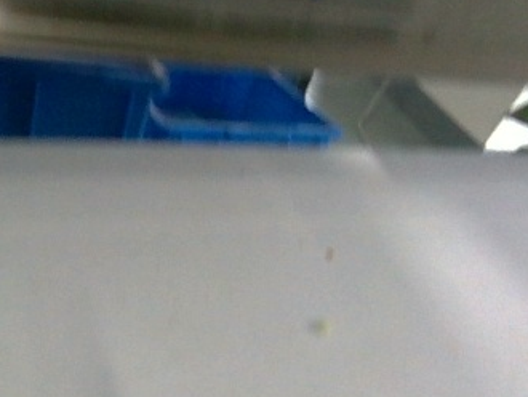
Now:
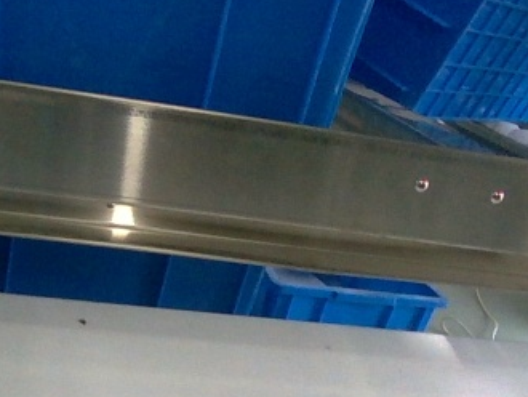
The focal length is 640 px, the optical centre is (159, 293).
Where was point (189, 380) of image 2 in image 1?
[75, 227]
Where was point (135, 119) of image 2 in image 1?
out of view
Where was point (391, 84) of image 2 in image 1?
out of view
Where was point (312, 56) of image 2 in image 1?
out of view
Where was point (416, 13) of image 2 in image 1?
out of view
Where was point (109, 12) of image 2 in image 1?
out of view
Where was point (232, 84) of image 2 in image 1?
out of view
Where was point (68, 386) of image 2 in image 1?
out of view
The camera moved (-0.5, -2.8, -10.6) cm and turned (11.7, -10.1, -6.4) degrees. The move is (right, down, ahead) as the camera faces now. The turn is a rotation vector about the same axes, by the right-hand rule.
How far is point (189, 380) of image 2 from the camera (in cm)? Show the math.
Match in image 1: (75, 227)
Lens distortion: small
Corrected for the turn = (75, 227) rotated by (-11.7, 10.1, 6.4) degrees = (189, 356)
Disparity in y = 356 - 380 = -24 px
Pixels from centre = 356 - 293 = 63 px
Depth = (focal length × move down - pixels from centre × move ahead) / disparity = (640 × (-2.8) - 63 × (-10.6)) / (-24) = (-1792 - (-667.8)) / (-24) = -1124.2 / (-24) = 46.8 cm
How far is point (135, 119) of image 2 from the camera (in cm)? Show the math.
Match in image 1: out of view, so can't triangulate
Depth ≈ 37.8 cm
